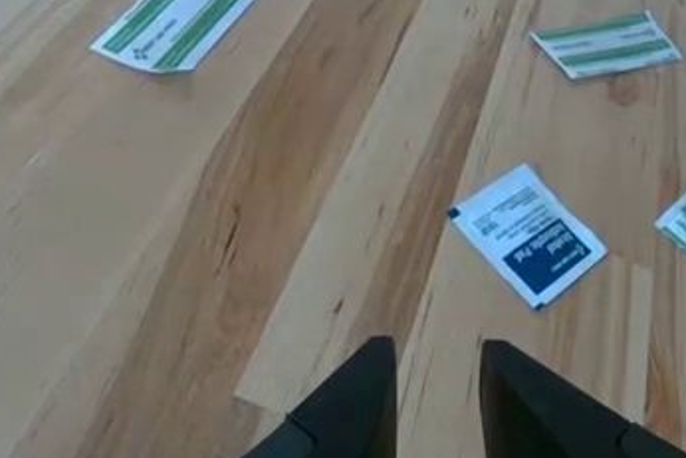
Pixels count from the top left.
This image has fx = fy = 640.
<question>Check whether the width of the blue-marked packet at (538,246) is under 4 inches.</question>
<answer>yes</answer>
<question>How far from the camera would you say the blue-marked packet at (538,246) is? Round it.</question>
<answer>approximately 25 centimetres</answer>
